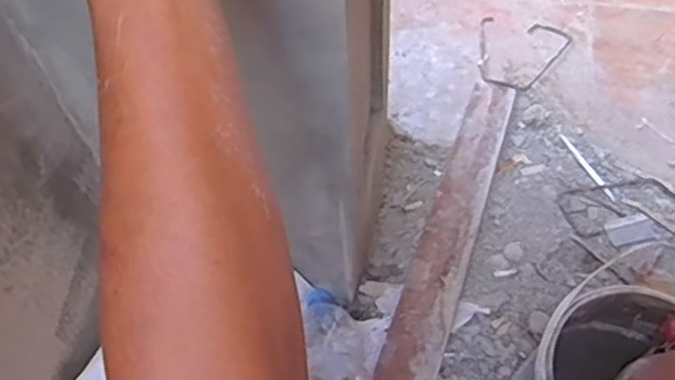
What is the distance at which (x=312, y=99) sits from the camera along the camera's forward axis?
561 mm

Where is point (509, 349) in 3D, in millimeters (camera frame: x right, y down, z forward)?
(199, 185, 766)

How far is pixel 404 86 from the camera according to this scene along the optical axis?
1125 mm

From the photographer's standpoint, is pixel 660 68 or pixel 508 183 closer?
pixel 508 183

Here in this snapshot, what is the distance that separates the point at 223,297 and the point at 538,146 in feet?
2.80

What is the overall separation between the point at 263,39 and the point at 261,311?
29.6 centimetres

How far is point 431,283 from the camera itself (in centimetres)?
82.2

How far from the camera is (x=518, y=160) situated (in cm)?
100.2

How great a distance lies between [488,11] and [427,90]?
220mm

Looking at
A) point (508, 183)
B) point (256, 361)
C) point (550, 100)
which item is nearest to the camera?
point (256, 361)

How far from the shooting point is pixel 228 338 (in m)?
0.24

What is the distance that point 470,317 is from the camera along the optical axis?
79.9 cm

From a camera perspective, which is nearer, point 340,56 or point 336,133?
point 340,56

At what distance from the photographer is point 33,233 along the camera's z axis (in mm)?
584

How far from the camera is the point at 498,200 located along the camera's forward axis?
3.127 feet

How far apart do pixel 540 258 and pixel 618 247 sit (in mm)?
107

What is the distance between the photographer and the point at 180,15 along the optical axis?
0.28 meters

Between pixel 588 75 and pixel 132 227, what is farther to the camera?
pixel 588 75

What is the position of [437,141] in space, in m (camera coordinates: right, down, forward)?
(0.157, -0.077, 1.053)

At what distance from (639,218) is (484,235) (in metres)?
0.21

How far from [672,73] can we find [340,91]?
2.594ft

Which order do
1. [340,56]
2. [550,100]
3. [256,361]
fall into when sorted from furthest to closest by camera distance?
[550,100], [340,56], [256,361]

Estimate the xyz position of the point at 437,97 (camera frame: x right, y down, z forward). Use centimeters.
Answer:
(16.5, -15.3, 111.0)
